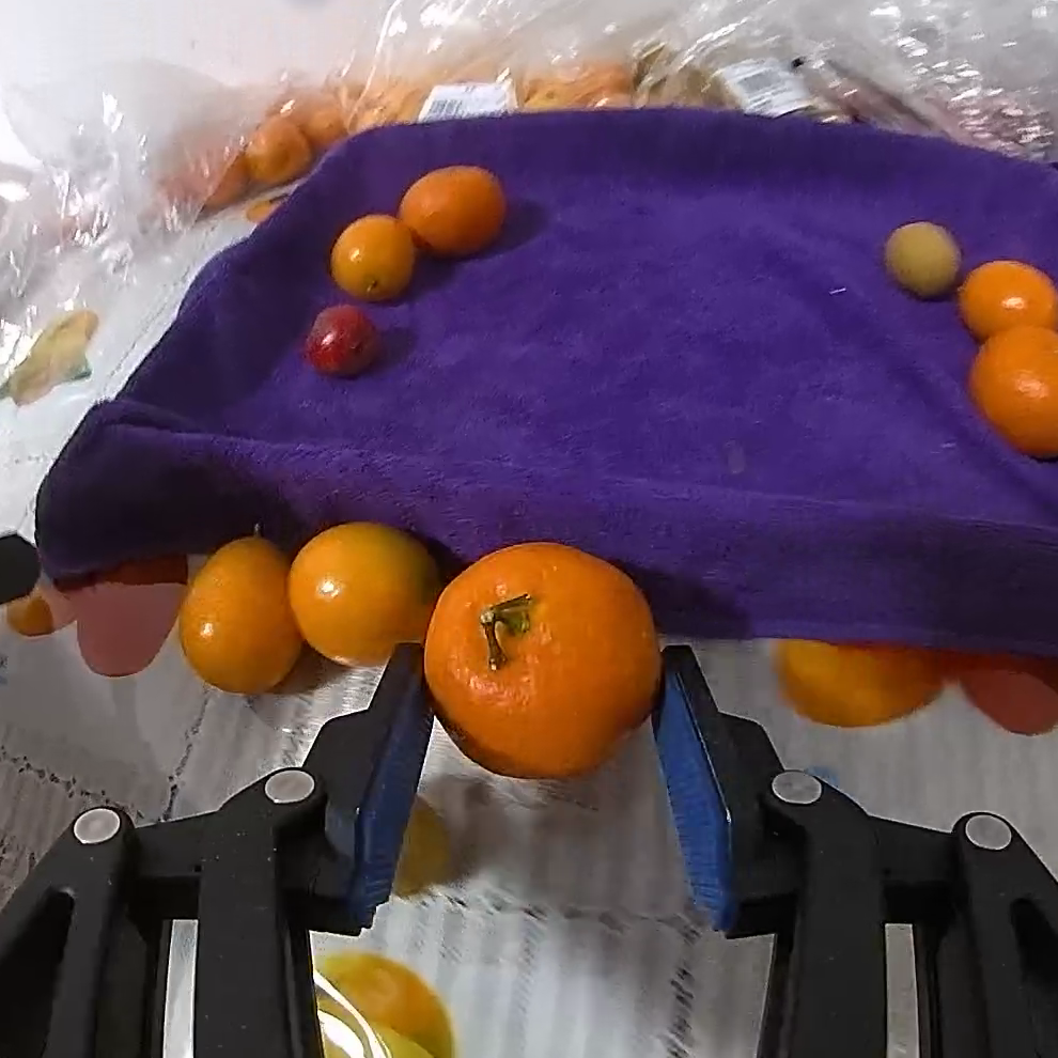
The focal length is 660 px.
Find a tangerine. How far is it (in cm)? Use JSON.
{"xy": [1001, 295], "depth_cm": 16.4}
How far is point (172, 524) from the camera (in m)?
0.173
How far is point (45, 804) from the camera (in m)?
0.133
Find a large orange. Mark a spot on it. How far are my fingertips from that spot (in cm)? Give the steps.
Where the fingertips would meet: pixel (548, 675), depth ≈ 12.9 cm
Large orange: pixel (539, 647), depth ≈ 9.8 cm
Ahead = object depth − fingertip depth = 9.8 − 12.9 = -3.1 cm
Right of the fingertips ≈ -0.2 cm
Down from the fingertips ≈ -1.3 cm
Distance = √(ahead² + right² + down²) = √((-3.1)² + (-0.2)² + (-1.3)²) = 3.4 cm
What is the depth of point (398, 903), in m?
0.116
